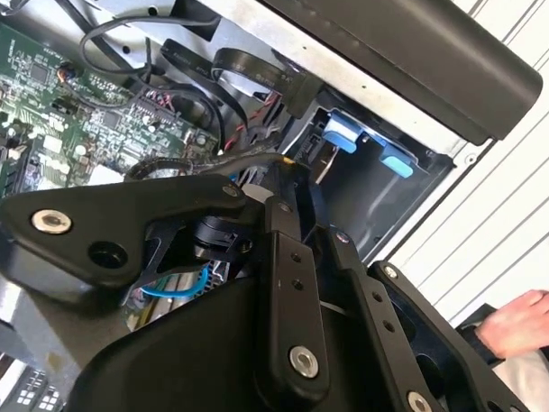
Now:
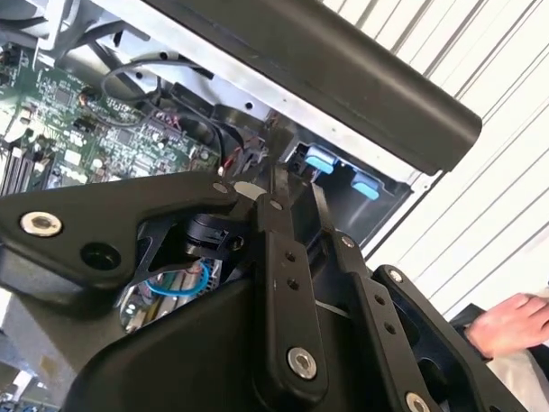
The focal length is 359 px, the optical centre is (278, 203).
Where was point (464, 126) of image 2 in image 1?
[522, 83]
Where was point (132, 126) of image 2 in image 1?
[119, 107]
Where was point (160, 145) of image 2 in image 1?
[151, 129]
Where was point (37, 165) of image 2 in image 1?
[11, 152]
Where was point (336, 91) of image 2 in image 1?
[369, 36]
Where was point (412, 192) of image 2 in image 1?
[454, 166]
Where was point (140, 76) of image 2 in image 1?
[127, 50]
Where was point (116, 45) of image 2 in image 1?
out of view
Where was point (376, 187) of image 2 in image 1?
[409, 163]
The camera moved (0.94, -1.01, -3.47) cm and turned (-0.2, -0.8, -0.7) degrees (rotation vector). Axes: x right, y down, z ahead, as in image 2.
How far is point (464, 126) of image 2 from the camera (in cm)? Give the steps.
Match in image 1: (522, 83)
Lens distortion: small
Without the rotation = (522, 83) rotated by (0.2, 0.8, 0.7) degrees = (531, 83)
Parallax in x = 531 − 464 = 67 px
Pixels from centre = 531 − 278 = 253 px
Depth = (focal length × move right − pixels from centre × move ahead) ÷ parallax = (359 × 0.94 − 253 × (-3.47)) ÷ 67 = (337.46 − (-877.91)) ÷ 67 = 1215.37 ÷ 67 = 18.1 cm
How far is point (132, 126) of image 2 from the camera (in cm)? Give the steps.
Match in image 1: (119, 107)
Lens distortion: small
Without the rotation = (119, 107) rotated by (0.2, 0.8, 0.7) degrees = (126, 104)
Parallax in y = 104 − 126 = -22 px
Pixels from centre = 104 − 203 = -99 px
Depth = (focal length × move down − pixels from centre × move ahead) ÷ parallax = (359 × (-1.01) − (-99) × (-3.47)) ÷ (-22) = (-362.59 − 343.53) ÷ (-22) = -706.12 ÷ (-22) = 32.1 cm
